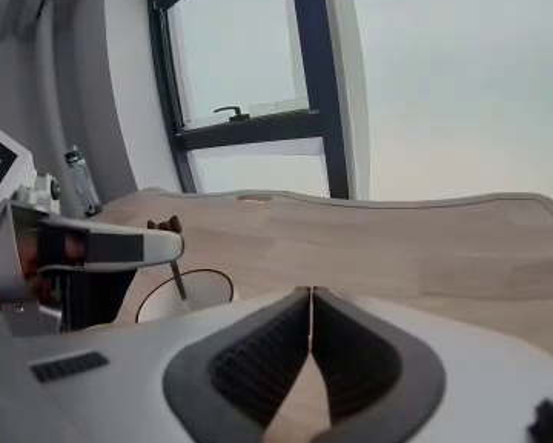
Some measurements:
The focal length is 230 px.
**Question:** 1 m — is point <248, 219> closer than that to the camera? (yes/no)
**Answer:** yes

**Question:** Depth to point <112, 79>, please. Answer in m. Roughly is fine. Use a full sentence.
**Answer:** From the viewpoint of this photo, point <112, 79> is 0.87 m away.

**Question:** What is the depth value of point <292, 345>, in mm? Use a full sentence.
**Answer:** The distance from the camera to point <292, 345> is 103 mm.

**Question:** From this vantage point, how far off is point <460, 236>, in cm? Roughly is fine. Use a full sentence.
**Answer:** From the viewpoint of this photo, point <460, 236> is 29 cm away.

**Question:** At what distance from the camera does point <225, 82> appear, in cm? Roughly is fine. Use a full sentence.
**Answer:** From the lens, point <225, 82> is about 96 cm away.

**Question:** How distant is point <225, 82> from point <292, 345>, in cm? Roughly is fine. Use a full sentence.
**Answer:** The real-world distance between point <292, 345> and point <225, 82> is approximately 113 cm.

